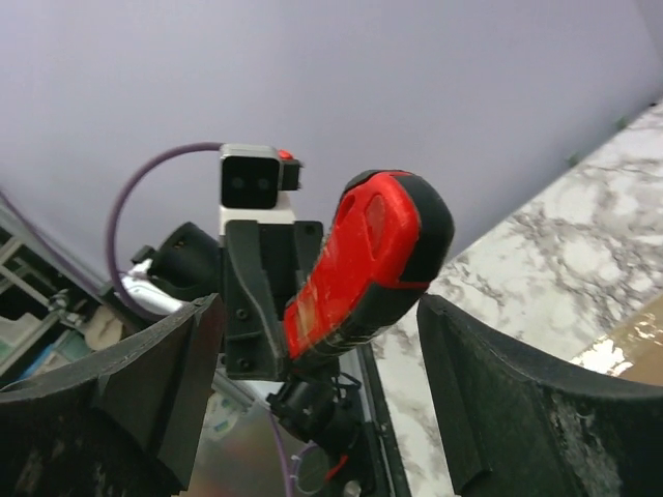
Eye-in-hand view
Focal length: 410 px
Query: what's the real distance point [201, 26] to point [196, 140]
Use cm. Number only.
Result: 17.5
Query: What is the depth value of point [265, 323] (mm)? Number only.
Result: 206
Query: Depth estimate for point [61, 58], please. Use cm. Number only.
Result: 62.0
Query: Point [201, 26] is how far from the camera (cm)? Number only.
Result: 62.2
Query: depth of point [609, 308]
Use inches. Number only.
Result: 18.5
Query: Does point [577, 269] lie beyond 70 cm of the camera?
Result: Nope
